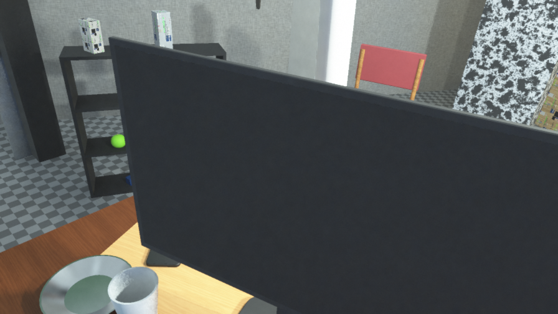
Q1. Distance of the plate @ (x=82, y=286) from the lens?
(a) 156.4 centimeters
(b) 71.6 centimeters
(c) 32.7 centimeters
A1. b

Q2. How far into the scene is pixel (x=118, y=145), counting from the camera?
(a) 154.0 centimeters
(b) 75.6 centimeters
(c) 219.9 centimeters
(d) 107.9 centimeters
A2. c

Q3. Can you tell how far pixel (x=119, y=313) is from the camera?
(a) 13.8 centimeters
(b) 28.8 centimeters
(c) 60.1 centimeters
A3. c

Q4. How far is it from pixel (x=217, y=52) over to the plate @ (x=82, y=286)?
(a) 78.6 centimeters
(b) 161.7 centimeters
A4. b

